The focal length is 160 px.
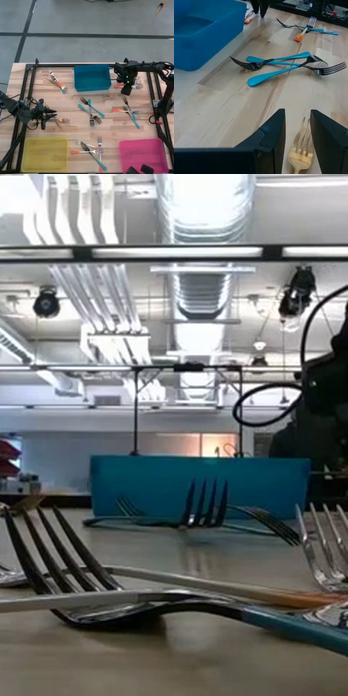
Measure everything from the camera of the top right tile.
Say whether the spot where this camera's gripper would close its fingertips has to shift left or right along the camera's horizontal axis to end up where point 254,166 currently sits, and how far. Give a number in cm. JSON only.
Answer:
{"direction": "left", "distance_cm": 2.8}

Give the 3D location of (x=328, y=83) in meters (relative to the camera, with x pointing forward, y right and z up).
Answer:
(0.300, 0.136, 0.007)

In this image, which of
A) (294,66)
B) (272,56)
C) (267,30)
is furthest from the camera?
(267,30)

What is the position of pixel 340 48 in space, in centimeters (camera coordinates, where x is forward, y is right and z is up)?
(43.9, 23.9, 11.6)

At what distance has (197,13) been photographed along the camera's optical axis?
481 millimetres

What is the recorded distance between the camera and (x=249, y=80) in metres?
0.278

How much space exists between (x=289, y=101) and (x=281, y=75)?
0.226 feet

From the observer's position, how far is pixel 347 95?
276 millimetres

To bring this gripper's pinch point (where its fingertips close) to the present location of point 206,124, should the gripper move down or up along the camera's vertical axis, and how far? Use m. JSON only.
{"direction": "down", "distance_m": 0.028}

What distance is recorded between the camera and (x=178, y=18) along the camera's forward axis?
18.07 inches

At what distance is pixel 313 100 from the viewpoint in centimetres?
25.8

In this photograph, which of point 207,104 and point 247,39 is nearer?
point 207,104

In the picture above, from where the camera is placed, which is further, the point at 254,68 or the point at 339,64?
the point at 339,64

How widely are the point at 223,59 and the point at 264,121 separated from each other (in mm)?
171

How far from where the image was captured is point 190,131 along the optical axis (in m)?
0.203

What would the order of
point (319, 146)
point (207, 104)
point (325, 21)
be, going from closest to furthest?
point (319, 146) < point (207, 104) < point (325, 21)

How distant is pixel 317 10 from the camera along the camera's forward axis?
24.73 inches

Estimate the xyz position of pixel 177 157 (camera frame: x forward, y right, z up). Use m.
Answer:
(0.038, -0.019, -0.016)

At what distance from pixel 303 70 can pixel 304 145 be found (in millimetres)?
178

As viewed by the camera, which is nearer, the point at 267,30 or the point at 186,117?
the point at 186,117

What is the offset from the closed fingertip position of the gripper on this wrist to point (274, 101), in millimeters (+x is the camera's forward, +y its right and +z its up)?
(145, -4, -3)

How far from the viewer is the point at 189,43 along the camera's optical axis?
253 millimetres

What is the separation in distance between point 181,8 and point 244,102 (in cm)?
37.3

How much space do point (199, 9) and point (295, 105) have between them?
15.94 inches

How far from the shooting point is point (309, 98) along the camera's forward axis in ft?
0.863

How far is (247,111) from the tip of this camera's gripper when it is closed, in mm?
135

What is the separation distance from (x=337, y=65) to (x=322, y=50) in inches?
3.44
